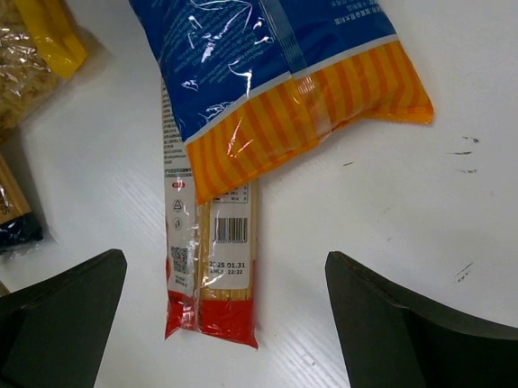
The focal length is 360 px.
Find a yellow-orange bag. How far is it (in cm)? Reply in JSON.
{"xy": [267, 76], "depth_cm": 23.1}
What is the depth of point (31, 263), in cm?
38.5
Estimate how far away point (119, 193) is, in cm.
34.4
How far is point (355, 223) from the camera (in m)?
0.279
